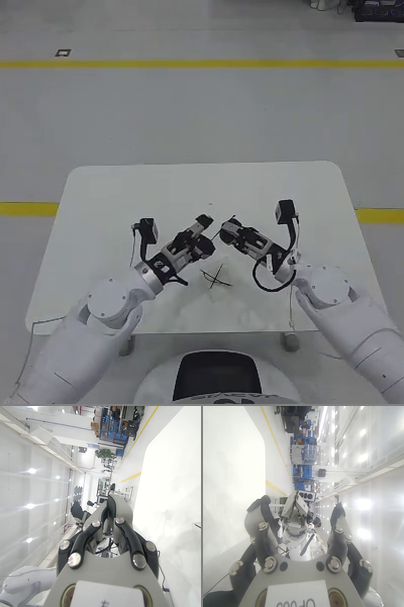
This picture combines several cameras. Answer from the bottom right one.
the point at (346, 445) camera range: 554.1 centimeters
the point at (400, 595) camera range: 316.5 centimeters
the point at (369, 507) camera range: 451.9 centimeters
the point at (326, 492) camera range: 701.4 centimeters
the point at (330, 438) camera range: 570.9 centimeters
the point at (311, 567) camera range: 6.0 centimeters
